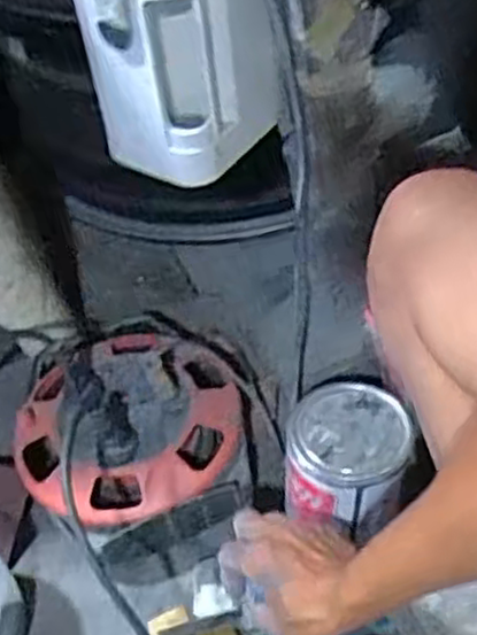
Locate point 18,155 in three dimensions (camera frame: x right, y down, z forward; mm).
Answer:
(-240, -177, 996)

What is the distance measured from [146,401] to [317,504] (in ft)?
0.60

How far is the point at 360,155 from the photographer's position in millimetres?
671

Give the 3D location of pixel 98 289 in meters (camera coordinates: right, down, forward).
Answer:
(-0.154, -0.029, 0.984)

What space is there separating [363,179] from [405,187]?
0.18m

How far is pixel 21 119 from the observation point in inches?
38.53

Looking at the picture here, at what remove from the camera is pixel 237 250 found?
3.296 ft

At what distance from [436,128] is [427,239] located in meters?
0.45

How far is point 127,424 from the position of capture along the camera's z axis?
0.74m

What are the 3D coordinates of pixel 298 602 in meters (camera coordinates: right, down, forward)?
(0.041, 0.194, 0.560)

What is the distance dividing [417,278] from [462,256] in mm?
29

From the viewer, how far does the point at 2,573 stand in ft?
2.30

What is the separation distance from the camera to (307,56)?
1.922 feet

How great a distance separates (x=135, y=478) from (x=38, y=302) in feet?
0.70

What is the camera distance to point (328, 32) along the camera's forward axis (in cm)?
58.1

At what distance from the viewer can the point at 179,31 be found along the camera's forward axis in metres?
0.57

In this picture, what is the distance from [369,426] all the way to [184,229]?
1.333 ft

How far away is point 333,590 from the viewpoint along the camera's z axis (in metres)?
0.54
